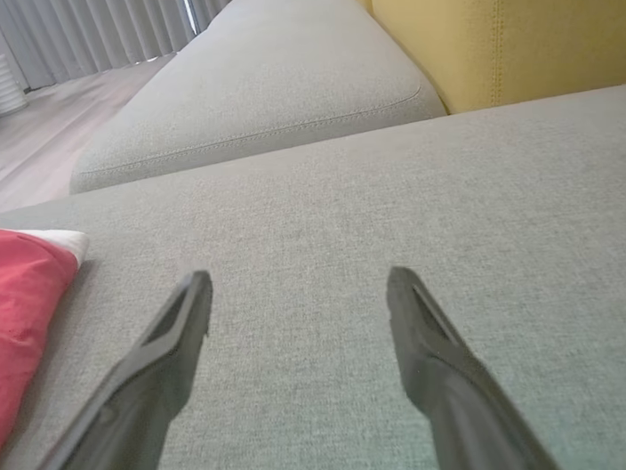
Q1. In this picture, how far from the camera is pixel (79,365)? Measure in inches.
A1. Estimated at 8 in.

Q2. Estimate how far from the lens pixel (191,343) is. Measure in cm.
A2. Around 9 cm.

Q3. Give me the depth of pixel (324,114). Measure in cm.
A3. It's roughly 58 cm from the lens.

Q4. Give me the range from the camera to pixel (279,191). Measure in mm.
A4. 315 mm or so.

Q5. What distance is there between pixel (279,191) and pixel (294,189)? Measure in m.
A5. Approximately 0.01 m.

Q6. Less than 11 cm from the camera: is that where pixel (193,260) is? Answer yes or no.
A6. no

